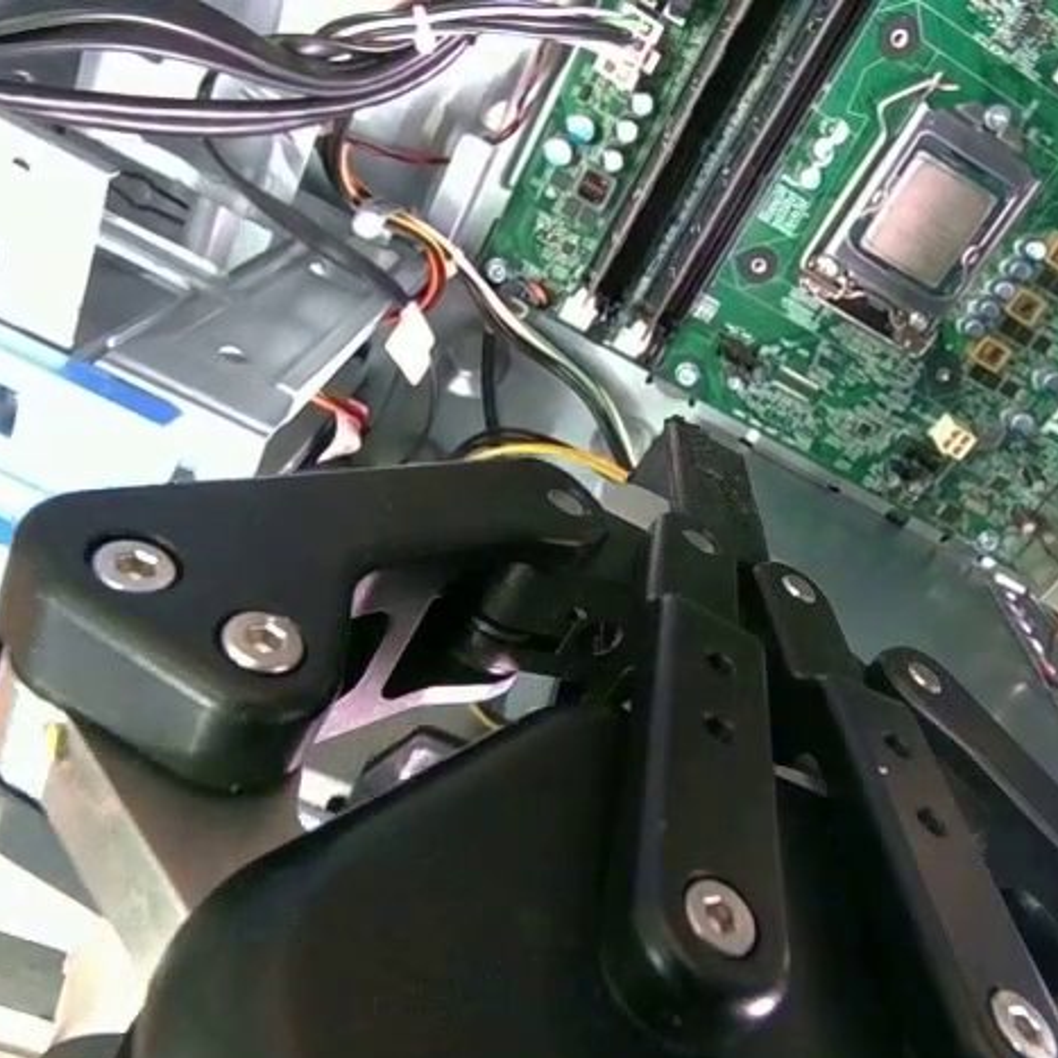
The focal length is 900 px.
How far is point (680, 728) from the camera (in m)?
0.083
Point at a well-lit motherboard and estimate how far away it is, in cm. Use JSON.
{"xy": [977, 248], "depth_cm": 28.0}
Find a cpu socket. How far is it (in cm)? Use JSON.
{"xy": [927, 205], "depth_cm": 27.5}
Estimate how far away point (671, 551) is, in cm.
12.1
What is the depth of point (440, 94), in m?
0.283
